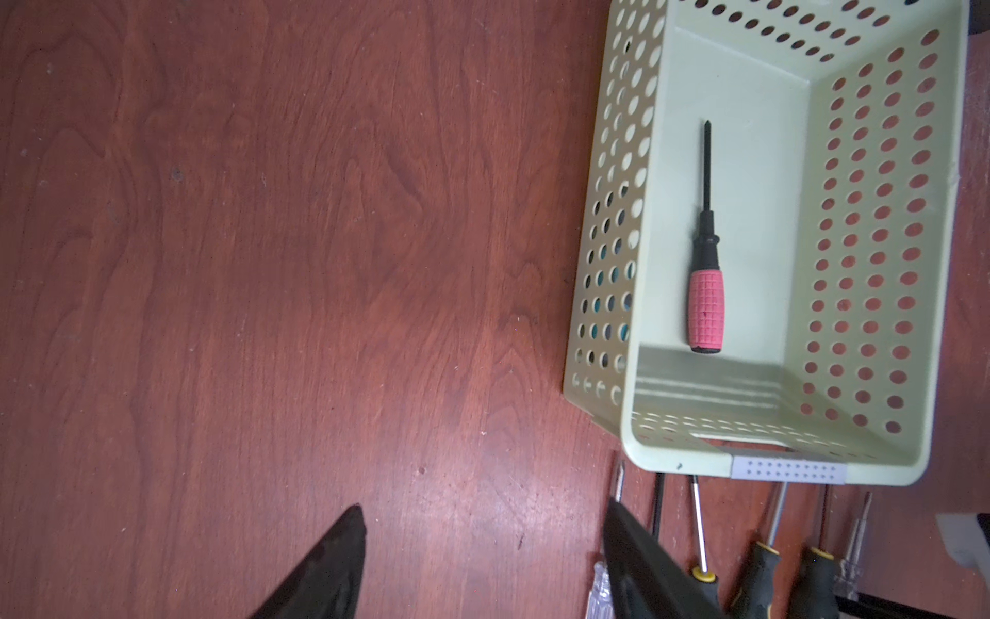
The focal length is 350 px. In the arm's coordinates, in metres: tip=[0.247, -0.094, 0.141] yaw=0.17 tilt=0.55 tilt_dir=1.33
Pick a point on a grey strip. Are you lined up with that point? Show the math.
Grey strip: pixel (788, 470)
Going straight down, the gripper lands at: (441, 405)
Offset right in the picture ≈ 0.170 m
Offset up in the picture ≈ -0.023 m
Picture right, in the arm's axes = (cos(yaw), sin(yaw)) = (cos(0.17), sin(0.17)) = (0.986, 0.169)
Picture up, in the arm's axes = (-sin(yaw), cos(yaw)) = (-0.169, 0.986)
Move = offset right × picture right + offset up × picture up = 0.170 × (0.986, 0.169) + (-0.023) × (-0.169, 0.986) = (0.172, 0.006) m
Target = tip + move = (0.247, -0.094) + (0.172, 0.006) = (0.419, -0.088) m
Length of the move = √(0.172² + 0.006²) = 0.172 m
Lined up (within 0.02 m)? 0.172 ≥ 0.02, so no
